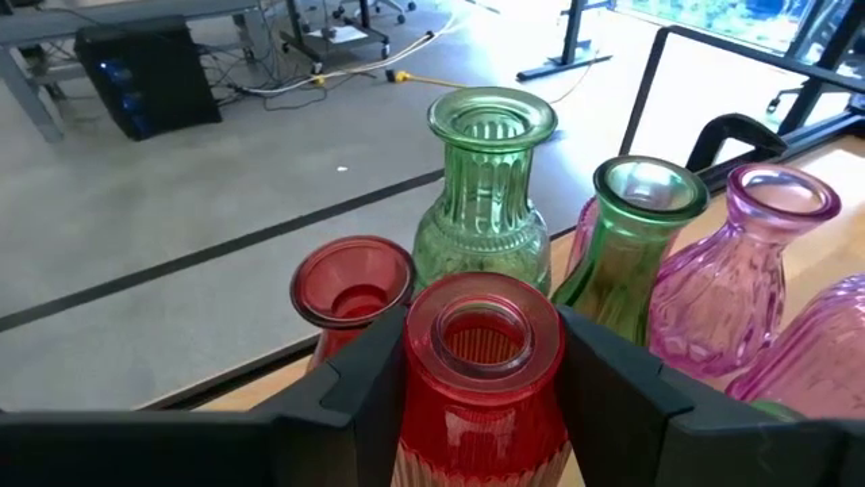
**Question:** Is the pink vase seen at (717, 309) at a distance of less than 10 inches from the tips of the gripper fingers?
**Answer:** Yes

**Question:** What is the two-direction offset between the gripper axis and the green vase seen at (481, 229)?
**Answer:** 0.3 inches right, 0.0 inches up

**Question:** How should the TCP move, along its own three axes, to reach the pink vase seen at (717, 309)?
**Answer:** 4.5 inches right, 1.4 inches down, 3.0 inches forward

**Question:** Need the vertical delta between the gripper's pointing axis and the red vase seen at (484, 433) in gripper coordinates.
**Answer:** 0.4 inches down

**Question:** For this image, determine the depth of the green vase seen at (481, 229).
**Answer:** 7.2 inches

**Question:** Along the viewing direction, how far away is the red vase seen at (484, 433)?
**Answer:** 3.4 inches

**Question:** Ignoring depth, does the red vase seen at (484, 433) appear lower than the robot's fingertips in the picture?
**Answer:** Yes

